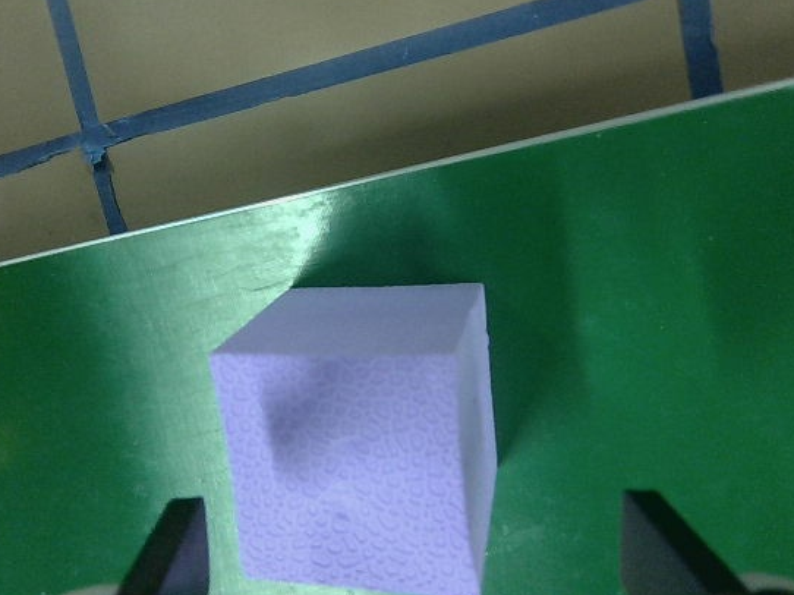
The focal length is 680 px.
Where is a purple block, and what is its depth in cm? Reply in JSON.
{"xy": [353, 389], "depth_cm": 15.7}
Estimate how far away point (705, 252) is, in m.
0.181
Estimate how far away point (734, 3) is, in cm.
22.7
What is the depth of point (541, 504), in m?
0.205
